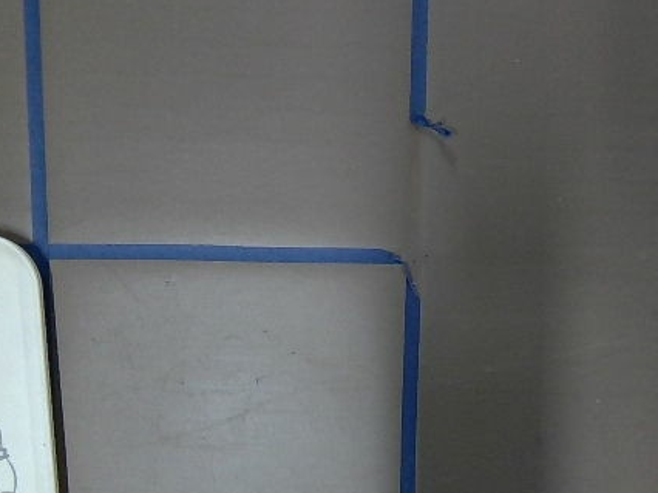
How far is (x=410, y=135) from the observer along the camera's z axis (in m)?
0.458

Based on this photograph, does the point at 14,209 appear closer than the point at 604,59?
No

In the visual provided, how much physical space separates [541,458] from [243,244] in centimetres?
24.5

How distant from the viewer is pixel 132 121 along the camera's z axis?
0.471 m

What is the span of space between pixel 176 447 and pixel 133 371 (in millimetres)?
58

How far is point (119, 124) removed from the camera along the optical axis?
0.472 meters

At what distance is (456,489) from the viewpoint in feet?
1.546

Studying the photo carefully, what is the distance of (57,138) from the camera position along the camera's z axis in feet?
1.561

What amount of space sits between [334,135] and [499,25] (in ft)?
0.405

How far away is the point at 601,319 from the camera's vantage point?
17.97 inches

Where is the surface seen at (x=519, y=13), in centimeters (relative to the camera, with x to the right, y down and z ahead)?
(11.9, -14.5, 44.9)

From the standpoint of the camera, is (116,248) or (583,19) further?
(116,248)

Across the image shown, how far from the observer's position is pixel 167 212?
473 mm

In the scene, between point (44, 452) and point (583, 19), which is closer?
point (583, 19)

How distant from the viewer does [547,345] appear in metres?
0.460

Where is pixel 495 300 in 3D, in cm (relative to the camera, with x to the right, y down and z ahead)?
(10.9, 3.5, 46.1)

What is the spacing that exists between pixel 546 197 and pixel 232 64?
0.706 ft

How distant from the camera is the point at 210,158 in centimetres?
46.9

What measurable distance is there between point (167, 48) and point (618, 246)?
1.026 ft

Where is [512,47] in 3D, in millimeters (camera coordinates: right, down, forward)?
(115, -125, 450)

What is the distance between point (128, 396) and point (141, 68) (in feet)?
0.694
